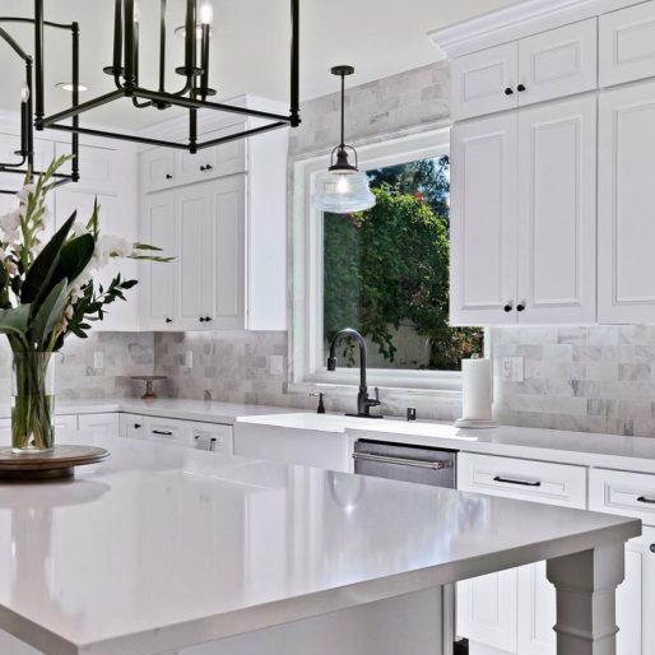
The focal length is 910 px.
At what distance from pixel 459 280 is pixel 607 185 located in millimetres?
732

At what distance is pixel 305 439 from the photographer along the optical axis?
3.99 m

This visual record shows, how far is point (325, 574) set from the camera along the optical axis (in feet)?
4.40

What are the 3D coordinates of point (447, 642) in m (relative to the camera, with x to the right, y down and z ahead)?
(0.28, 0.75, 2.16)

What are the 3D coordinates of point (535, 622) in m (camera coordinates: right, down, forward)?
(0.74, 1.05, 3.27)

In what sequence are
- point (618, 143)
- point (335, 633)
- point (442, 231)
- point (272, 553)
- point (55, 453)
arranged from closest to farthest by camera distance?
point (272, 553)
point (335, 633)
point (55, 453)
point (618, 143)
point (442, 231)

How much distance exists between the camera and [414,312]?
4.52 metres

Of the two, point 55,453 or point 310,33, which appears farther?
point 310,33

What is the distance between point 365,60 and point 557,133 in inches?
44.0

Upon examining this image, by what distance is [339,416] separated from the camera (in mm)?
4589

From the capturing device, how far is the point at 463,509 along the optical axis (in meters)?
1.89

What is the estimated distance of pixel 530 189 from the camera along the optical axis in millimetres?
3542

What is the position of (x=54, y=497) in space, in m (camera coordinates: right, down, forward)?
(-0.60, 0.37, 1.96)

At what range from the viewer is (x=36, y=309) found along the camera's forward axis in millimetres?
2136

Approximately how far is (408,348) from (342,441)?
87cm

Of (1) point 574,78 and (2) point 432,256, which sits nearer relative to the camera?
(1) point 574,78

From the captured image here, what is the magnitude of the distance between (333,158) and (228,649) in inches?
133

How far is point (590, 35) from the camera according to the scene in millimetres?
3361

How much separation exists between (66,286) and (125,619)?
114 cm

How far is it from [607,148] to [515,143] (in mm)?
400

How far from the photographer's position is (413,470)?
11.6 feet

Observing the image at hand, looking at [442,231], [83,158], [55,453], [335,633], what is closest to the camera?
[335,633]
